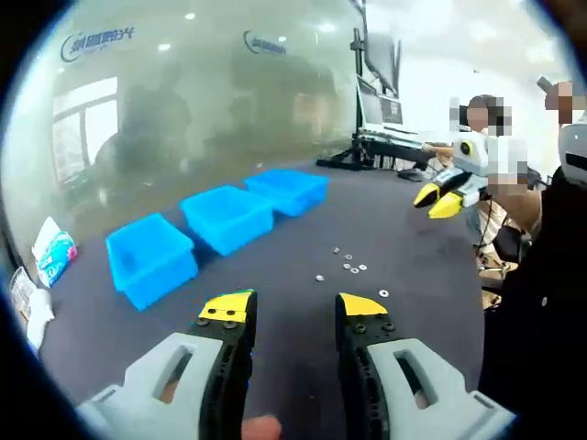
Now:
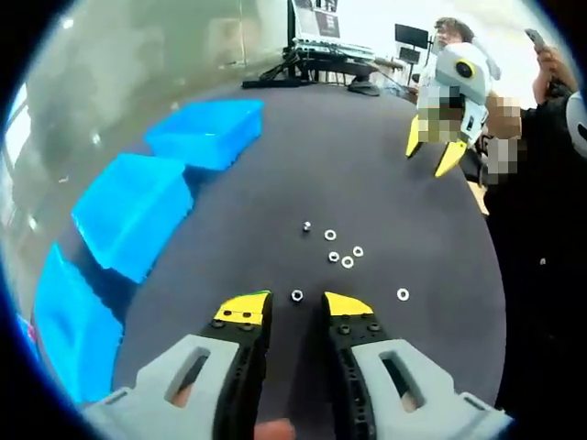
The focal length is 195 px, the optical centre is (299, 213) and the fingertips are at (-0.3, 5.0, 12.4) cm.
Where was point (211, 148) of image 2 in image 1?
[291, 199]
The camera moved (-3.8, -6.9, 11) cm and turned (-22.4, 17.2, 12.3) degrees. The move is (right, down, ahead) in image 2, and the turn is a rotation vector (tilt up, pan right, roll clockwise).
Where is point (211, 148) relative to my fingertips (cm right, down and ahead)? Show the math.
In image 1: (291, 199)
Lens distortion: too large to triangulate
Estimated depth: about 19.3 cm
Right of the camera: about -9.8 cm
Down from the camera: about -7.3 cm
From the fingertips = (right, down, depth) - fingertips = (-9.8, -7.3, 19.3) - (-0.3, 5.0, 12.4) = (-9.5, -12.3, 6.9) cm
Would closing now pinch that exact spot? no
